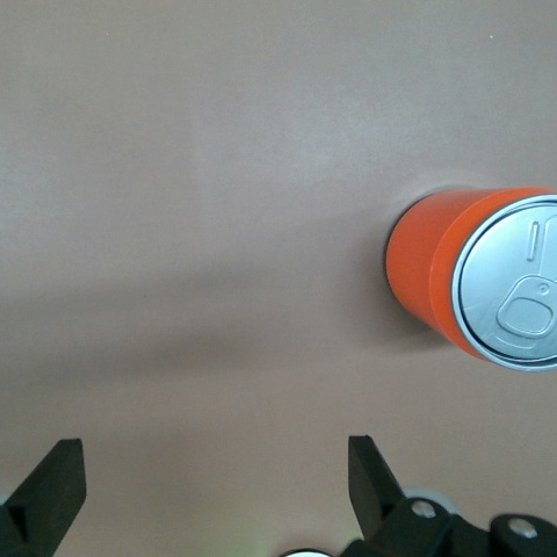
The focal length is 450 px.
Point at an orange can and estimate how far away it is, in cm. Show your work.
Location: (505, 269)
Endpoints: (500, 189), (500, 363)
Size in the image = 363 - 189 = 174 px
Physical size ≈ 16.8 cm
Distance from the camera = focal length * physical size / size in the image = 450 * 16.8 / 174 = 43.4 cm
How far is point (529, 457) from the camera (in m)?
0.662
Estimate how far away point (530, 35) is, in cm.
54.9
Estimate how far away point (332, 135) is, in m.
0.583
